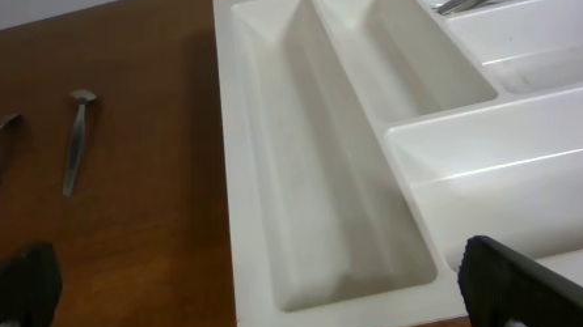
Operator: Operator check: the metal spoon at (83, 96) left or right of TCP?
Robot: left
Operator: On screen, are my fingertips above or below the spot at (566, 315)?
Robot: above
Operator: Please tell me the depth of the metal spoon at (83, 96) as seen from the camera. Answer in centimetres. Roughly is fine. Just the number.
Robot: 43
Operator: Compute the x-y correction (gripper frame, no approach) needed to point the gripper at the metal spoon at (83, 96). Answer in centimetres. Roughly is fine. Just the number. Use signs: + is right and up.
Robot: (-18, -10)
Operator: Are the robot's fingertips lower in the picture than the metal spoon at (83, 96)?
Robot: yes
